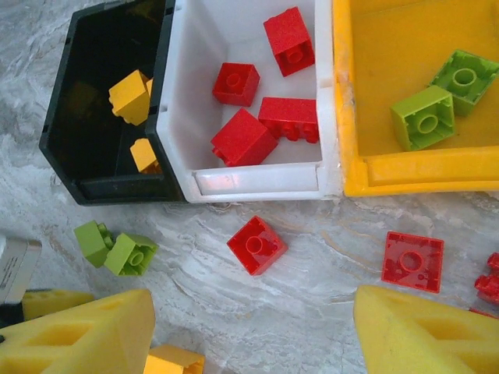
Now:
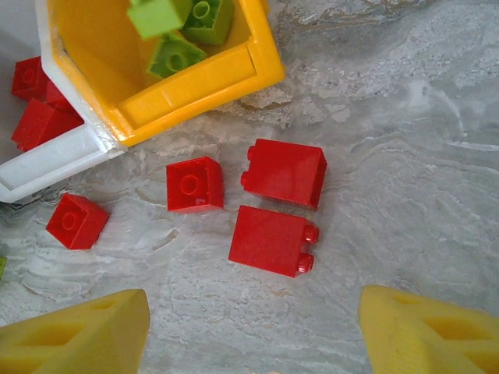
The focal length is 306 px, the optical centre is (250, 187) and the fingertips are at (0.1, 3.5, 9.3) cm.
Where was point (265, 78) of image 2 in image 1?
out of view
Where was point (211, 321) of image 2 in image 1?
out of view
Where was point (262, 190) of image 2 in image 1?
out of view
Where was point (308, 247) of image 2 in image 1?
out of view
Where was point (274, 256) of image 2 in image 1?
out of view
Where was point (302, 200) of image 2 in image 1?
out of view
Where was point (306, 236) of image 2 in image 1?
out of view
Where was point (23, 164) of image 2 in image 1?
[227, 176]
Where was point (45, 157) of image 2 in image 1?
[255, 178]
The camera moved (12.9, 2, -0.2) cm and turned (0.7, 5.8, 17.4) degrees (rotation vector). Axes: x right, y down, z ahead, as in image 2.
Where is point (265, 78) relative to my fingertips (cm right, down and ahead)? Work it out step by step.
Match in image 1: out of view, so can't triangulate
Estimated depth ≈ 18.1 cm
Right of the camera = (x − centre x) × depth ÷ focal length = (265 − 250) × 18.1 ÷ 306 = 0.9 cm
Down from the camera = (y − centre y) × depth ÷ focal length = (78 − 187) × 18.1 ÷ 306 = -6.4 cm
Offset = (right, down, depth) − fingertips = (0.9, -6.4, 18.1) − (0.1, 3.5, 9.3) = (0.8, -9.9, 8.8) cm
Between the fingers? no
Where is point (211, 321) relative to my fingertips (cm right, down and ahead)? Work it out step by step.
Match in image 1: out of view, so can't triangulate
Estimated depth ≈ 19.9 cm
Right of the camera = (x − centre x) × depth ÷ focal length = (211 − 250) × 19.9 ÷ 306 = -2.5 cm
Down from the camera = (y − centre y) × depth ÷ focal length = (321 − 187) × 19.9 ÷ 306 = 8.7 cm
Offset = (right, down, depth) − fingertips = (-2.5, 8.7, 19.9) − (0.1, 3.5, 9.3) = (-2.6, 5.2, 10.6) cm
Between the fingers? no
